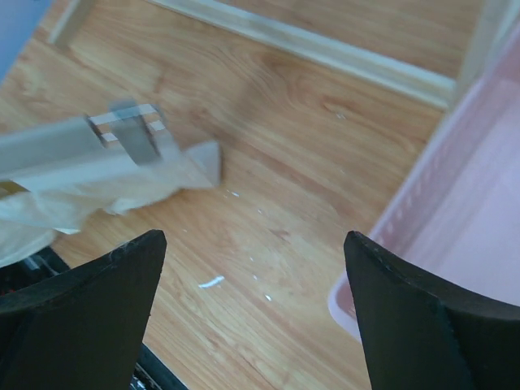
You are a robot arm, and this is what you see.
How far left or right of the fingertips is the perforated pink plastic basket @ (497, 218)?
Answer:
0.219 m to the right
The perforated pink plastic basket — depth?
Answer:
0.322 m
